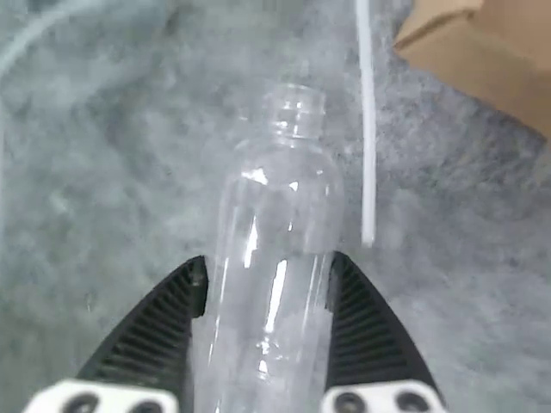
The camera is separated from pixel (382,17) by 14.4 centimetres.
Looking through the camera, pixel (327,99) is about 15.1 centimetres away.
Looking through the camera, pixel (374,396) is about 7.9 centimetres away.
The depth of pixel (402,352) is 9.3 centimetres.
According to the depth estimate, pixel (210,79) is 15.1 centimetres from the camera.
